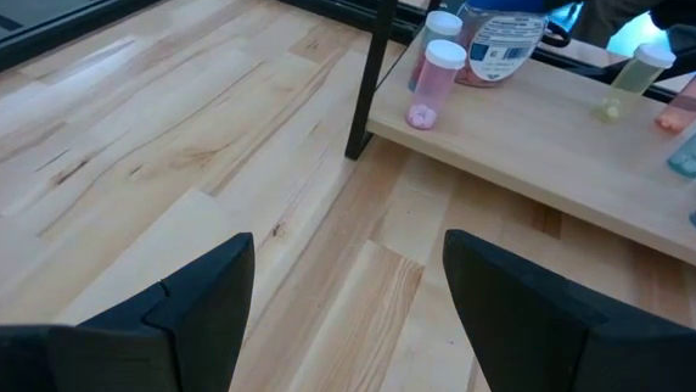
- To line the hand up with the white cap at (445, 54), how far left or right, and how far up or down (millimetres)?
= 77 right and 45 up
- I need to center on the pink medicine bottle at (678, 116). Shift left or right?
= right
- Determine if the end effector, advanced 100mm along its pointing direction, would still be short of the pink medicine bottle at (678, 116).
= Yes.
- Along the approach direction, how far is the white cap at (445, 54) past the fingertips (millimetres)? Number only.
= 175
